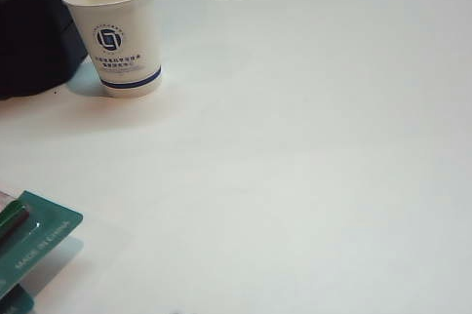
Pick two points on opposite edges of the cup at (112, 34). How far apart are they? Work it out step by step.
Physical span: about 6.0 cm
Opposite edges: (80, 37), (156, 32)
Span in pixels = sqrt((156 - 80)^2 + (37 - 32)^2) = 76 px
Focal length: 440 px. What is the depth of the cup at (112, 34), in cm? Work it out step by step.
Depth = focal length * physical span / span in pixels = 440 * 6.0 / 76 = 34.7 cm
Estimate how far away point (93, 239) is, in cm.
26.6
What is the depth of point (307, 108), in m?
0.35
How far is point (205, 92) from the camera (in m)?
0.38
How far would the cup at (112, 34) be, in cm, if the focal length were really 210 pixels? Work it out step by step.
Depth = focal length * physical span / span in pixels = 210 * 6.0 / 76 = 16.6 cm
